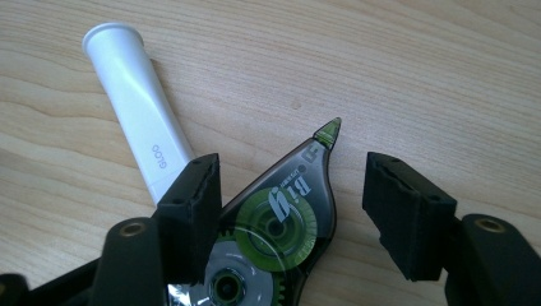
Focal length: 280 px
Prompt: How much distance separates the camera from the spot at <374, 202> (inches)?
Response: 3.5 inches

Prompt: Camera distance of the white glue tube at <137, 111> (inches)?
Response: 4.5 inches

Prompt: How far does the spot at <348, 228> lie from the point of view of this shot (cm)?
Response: 11.6 centimeters

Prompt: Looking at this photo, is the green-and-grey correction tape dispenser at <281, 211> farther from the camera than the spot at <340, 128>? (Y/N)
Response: N

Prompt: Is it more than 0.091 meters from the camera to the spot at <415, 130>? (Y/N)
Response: Y

